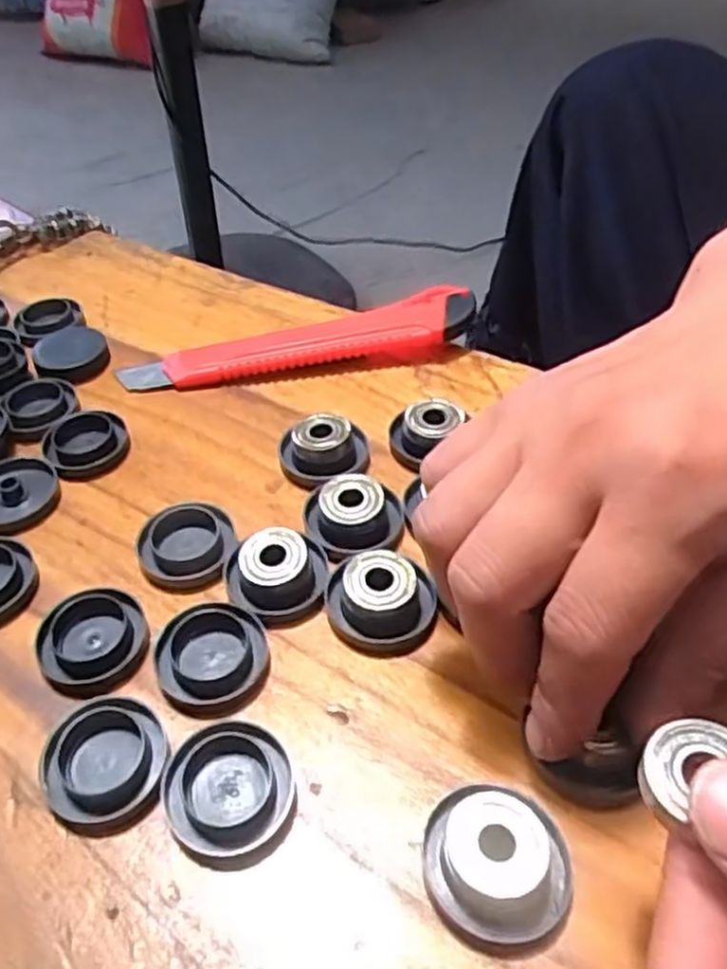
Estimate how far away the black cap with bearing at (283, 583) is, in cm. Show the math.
Edge pixels: (225, 575), (328, 575)
Physical span: about 3.2 cm
Span in pixels = 328 - 225 = 103 px
Focal length: about 760 px
Distance = focal length * physical span / span in pixels = 760 * 3.2 / 103 = 23.6 cm
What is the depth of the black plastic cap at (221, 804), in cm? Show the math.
Edge pixels: (228, 721), (228, 869)
Physical span: about 3.8 cm
Span in pixels = 869 - 721 = 148 px
Distance = focal length * physical span / span in pixels = 760 * 3.8 / 148 = 19.5 cm
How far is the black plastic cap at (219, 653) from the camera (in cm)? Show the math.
Edge pixels: (153, 660), (270, 660)
Physical span: about 3.4 cm
Span in pixels = 270 - 153 = 117 px
Distance = focal length * physical span / span in pixels = 760 * 3.4 / 117 = 22.1 cm
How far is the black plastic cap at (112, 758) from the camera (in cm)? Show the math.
Edge pixels: (102, 698), (102, 835)
Physical span: about 3.6 cm
Span in pixels = 835 - 698 = 137 px
Distance = focal length * physical span / span in pixels = 760 * 3.6 / 137 = 20.0 cm
